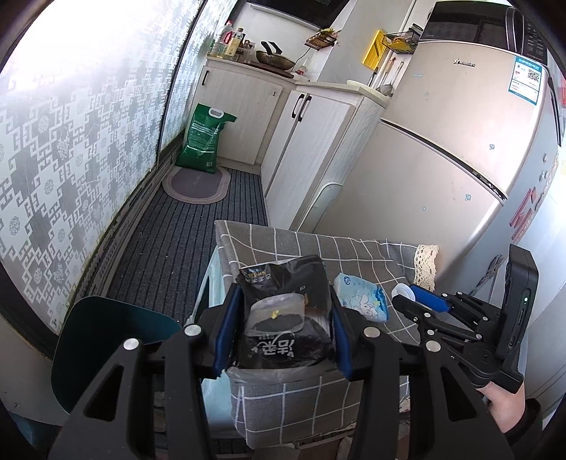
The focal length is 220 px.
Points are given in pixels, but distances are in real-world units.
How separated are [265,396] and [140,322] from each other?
297 mm

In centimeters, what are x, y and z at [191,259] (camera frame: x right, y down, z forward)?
(-33.2, 9.3, 75.2)

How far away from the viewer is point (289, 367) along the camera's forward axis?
0.080m

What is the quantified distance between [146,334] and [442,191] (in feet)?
1.975

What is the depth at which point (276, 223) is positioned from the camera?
90.0 cm

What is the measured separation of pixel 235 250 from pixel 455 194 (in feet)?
1.151

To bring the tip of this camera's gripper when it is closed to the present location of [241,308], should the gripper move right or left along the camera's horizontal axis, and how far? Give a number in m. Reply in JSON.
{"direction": "left", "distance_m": 0.020}

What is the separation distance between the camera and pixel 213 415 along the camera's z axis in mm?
185

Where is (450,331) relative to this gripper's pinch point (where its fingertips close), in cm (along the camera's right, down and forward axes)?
(14.9, 5.0, 0.2)

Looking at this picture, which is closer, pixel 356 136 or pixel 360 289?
pixel 360 289

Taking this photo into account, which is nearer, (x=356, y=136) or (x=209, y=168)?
(x=356, y=136)

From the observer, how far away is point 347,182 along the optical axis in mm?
594

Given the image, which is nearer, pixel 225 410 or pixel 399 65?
pixel 225 410

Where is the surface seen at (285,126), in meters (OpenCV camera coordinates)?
(0.022, -0.588, 1.086)

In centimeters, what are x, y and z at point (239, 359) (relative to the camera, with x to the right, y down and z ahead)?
(-1.8, 5.5, 8.3)

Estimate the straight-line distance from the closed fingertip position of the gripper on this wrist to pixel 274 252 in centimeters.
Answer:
13.1

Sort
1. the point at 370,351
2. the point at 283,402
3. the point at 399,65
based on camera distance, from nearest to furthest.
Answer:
the point at 370,351 < the point at 283,402 < the point at 399,65

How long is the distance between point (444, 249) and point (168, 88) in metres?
1.054

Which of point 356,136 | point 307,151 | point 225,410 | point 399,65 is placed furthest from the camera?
point 399,65

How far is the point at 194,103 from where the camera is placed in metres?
1.108

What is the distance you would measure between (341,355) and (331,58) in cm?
154.9

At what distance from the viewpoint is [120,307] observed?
0.276 m

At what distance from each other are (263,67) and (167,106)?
0.685 m

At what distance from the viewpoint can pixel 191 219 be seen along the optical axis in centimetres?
91.8

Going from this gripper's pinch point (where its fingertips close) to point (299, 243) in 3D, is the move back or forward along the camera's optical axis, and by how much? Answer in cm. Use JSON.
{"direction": "forward", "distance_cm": 15.2}

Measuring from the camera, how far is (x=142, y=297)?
55.8 cm

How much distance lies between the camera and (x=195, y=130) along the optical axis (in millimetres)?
1146
